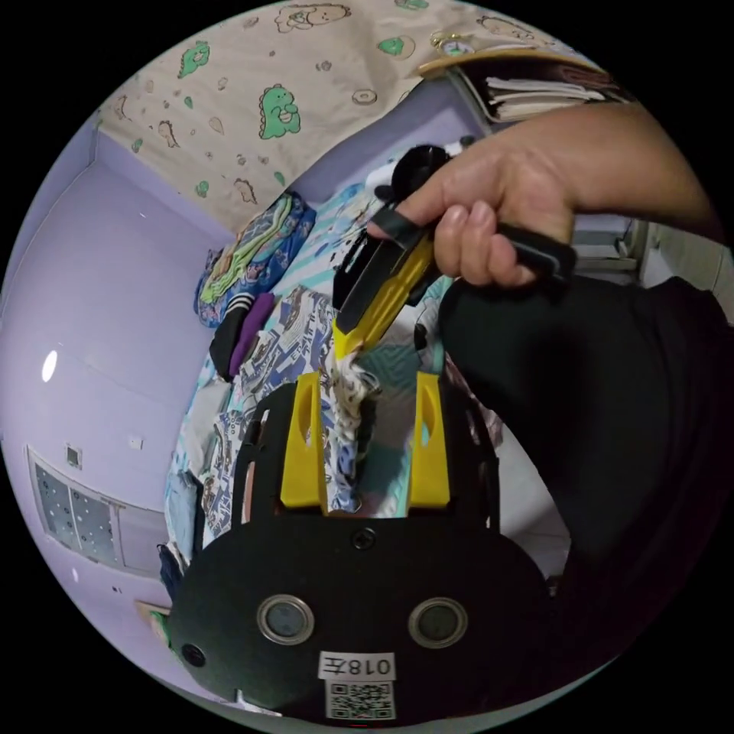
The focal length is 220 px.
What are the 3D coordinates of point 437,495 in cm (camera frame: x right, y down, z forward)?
(2.3, 4.0, 6.3)

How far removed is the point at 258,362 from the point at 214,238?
149.9cm

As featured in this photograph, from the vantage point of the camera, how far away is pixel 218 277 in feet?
3.41

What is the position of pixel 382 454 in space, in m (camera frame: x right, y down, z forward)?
(0.018, 0.102, 0.264)

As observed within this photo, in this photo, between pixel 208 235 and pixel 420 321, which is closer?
pixel 420 321

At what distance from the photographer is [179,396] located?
1.22 m

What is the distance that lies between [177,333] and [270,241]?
1.05m

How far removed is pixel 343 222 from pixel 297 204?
532mm

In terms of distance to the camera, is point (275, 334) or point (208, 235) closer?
point (275, 334)

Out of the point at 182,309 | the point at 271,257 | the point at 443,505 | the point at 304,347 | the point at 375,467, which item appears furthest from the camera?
the point at 182,309

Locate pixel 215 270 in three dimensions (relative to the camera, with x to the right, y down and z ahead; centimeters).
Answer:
(-102.6, -69.6, 112.8)

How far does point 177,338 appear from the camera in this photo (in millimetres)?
1196

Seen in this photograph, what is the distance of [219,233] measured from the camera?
1.17m

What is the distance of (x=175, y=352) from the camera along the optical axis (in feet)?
3.92

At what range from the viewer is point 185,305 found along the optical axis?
1.22 meters

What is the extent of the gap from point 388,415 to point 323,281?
1.748 feet

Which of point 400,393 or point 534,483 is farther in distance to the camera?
point 534,483

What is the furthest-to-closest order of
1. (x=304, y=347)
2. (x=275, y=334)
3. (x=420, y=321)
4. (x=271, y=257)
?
(x=271, y=257) → (x=275, y=334) → (x=304, y=347) → (x=420, y=321)

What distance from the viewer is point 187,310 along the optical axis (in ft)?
4.05

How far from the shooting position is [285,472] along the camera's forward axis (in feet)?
0.23

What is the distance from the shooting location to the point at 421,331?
331 millimetres

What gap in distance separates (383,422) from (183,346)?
1.71 meters

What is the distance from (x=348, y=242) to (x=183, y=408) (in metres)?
1.60
